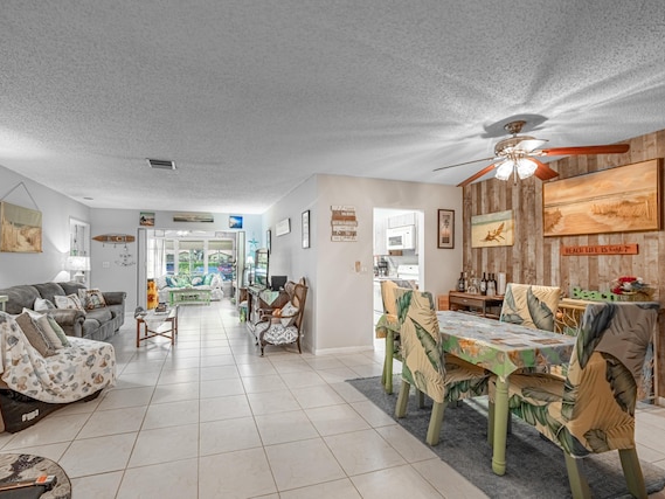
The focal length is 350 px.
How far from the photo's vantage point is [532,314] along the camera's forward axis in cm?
305

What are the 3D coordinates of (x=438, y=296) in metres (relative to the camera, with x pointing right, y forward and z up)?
(1.60, 5.25, -0.71)

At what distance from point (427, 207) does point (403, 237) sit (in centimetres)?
192

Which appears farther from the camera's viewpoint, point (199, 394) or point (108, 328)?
point (108, 328)

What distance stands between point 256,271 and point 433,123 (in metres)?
5.24

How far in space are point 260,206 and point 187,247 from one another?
18.1 feet

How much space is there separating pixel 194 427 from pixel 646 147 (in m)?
4.59

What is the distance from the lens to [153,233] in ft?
35.3

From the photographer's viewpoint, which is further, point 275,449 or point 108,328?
point 108,328

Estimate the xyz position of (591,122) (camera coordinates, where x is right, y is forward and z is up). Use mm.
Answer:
(2149, 2908, 1056)

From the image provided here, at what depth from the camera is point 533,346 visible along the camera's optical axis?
2.12 meters

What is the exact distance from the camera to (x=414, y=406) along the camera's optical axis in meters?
3.03

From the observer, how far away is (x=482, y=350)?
216 centimetres

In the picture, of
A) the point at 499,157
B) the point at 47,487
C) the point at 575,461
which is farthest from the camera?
the point at 499,157

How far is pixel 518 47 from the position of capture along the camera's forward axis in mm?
1886

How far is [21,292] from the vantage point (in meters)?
4.16

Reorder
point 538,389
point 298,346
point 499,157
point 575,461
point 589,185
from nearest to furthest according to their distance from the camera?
1. point 575,461
2. point 538,389
3. point 499,157
4. point 589,185
5. point 298,346

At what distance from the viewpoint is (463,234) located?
5424 millimetres

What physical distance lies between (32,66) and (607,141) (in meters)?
4.66

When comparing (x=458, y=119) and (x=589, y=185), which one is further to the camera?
(x=589, y=185)

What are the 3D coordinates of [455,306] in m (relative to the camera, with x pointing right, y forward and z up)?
(1.79, 5.10, -0.84)

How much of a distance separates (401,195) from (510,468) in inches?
143

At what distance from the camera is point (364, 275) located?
484 centimetres
